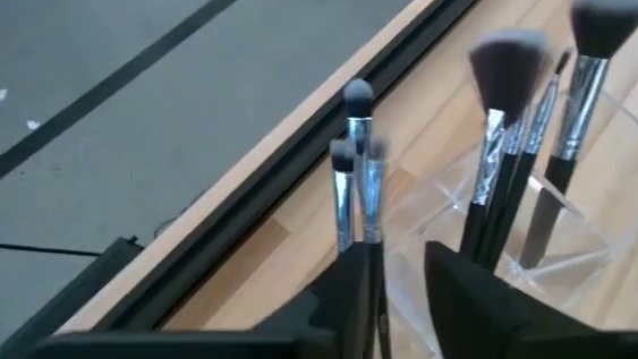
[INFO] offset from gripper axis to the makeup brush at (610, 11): right by 0.083 m, up by 0.074 m
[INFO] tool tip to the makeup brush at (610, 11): 0.126 m
